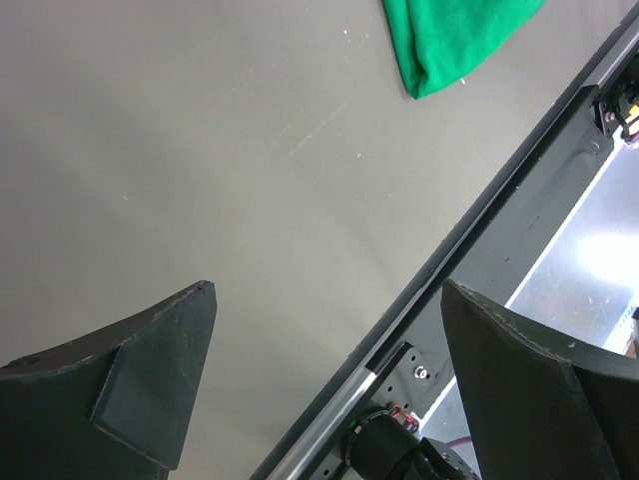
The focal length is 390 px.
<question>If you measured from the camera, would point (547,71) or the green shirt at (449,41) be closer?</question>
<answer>The green shirt at (449,41)</answer>
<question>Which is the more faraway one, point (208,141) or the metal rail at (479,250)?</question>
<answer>The metal rail at (479,250)</answer>
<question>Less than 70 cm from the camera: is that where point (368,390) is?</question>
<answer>Yes</answer>
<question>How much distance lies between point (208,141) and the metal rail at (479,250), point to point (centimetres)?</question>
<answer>~32.7 cm</answer>
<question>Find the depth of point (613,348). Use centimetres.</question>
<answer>~75.5 cm</answer>
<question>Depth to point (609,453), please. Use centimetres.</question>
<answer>~6.2 cm</answer>
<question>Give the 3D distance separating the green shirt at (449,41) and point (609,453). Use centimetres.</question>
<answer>~33.2 cm</answer>
